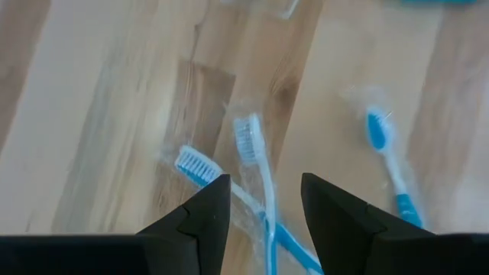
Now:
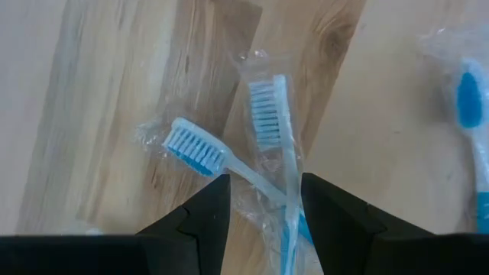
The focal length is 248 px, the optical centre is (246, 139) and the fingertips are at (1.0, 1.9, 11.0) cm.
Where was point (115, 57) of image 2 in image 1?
[133, 110]
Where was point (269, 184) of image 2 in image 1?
[248, 195]
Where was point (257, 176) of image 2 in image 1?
[240, 189]
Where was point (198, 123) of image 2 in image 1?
[198, 149]
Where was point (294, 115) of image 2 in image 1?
[265, 142]
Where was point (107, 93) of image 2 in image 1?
[126, 135]
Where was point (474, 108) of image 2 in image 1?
[380, 136]
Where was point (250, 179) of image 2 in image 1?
[234, 191]
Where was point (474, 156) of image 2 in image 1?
[388, 168]
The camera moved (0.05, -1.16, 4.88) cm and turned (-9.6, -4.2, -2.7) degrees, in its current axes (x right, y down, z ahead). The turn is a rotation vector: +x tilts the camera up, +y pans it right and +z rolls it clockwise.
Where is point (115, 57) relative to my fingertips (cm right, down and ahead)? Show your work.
Match in image 1: (133, 110)
Lens distortion: small
Without the rotation = (133, 110) rotated by (9.6, 4.2, 2.7) degrees = (153, 63)
Disparity in x = 153 - 115 = 38 px
Pixels from centre = 153 - 246 = -93 px
Depth = (focal length * move right - pixels from centre * move ahead) / disparity = (248 * 0.05 - (-93) * 4.88) / 38 = (12.4 - (-453.84)) / 38 = 466.24 / 38 = 12.3 cm
Right of the camera = (x - centre x) * depth / focal length = (115 - 246) * 12.3 / 248 = -6.5 cm
Down from the camera = (y - centre y) * depth / focal length = (57 - 139) * 12.3 / 248 = -4.1 cm
Offset = (right, down, depth) - fingertips = (-6.5, -4.1, 12.3) - (1.0, 1.9, 11.0) = (-7.5, -6.0, 1.3) cm
Would the fingertips close on that exact spot? no
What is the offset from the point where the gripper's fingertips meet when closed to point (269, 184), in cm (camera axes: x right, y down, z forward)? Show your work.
Match in image 1: (248, 195)
Lens distortion: small
Without the rotation = (248, 195) rotated by (9.6, 4.2, 2.7) degrees = (264, 153)
Disparity in y = 153 - 184 = -31 px
Pixels from centre = 153 - 139 = 14 px
Depth = (focal length * move down - pixels from centre * move ahead) / disparity = (248 * (-1.16) - 14 * 4.88) / (-31) = (-287.68 - 68.32) / (-31) = -356 / (-31) = 11.5 cm
Right of the camera = (x - centre x) * depth / focal length = (269 - 246) * 11.5 / 248 = 1.1 cm
Down from the camera = (y - centre y) * depth / focal length = (184 - 139) * 11.5 / 248 = 2.1 cm
Offset = (right, down, depth) - fingertips = (1.1, 2.1, 11.5) - (1.0, 1.9, 11.0) = (0.1, 0.2, 0.5) cm
Would the fingertips close on that exact spot? yes
